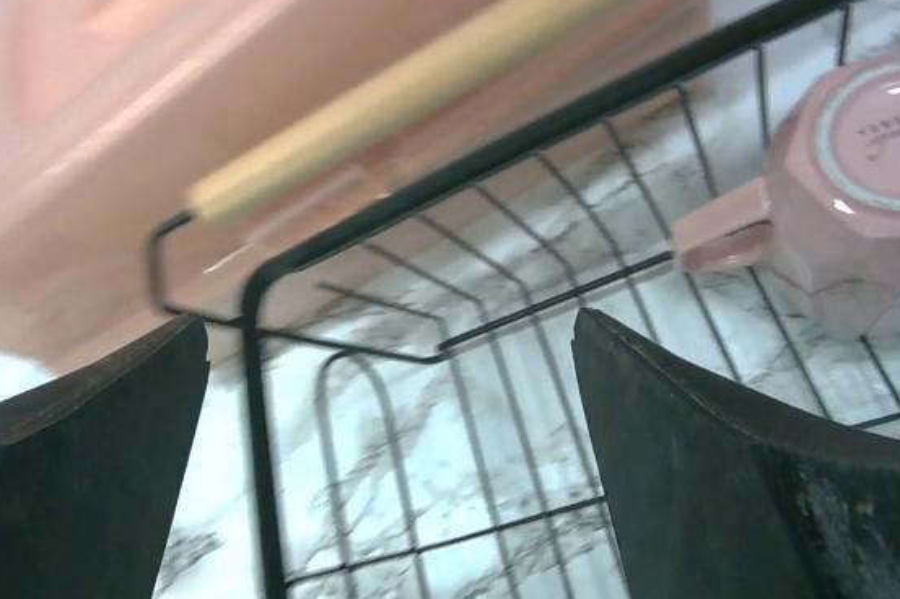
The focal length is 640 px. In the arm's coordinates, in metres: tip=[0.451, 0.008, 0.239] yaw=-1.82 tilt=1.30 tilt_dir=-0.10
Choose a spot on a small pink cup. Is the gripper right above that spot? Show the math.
Small pink cup: pixel (835, 217)
Spot straight below the gripper: (612, 418)
Gap right in the picture ≈ 0.103 m
Gap up in the picture ≈ 0.039 m
Picture right, in the arm's axes = (cos(yaw), sin(yaw)) = (cos(-1.82), sin(-1.82)) = (-0.247, -0.969)
Picture up, in the arm's axes = (-sin(yaw), cos(yaw)) = (0.969, -0.247)
Move = gap right × picture right + gap up × picture up = 0.103 × (-0.247, -0.969) + 0.039 × (0.969, -0.247) = (0.012, -0.109) m
New position = tip + move = (0.451, 0.008) + (0.012, -0.109) = (0.463, -0.101) m
Distance to move = √(0.012² + (-0.109)²) = 0.110 m
Lined up (within 0.02 m)? 0.110 ≥ 0.02, so no
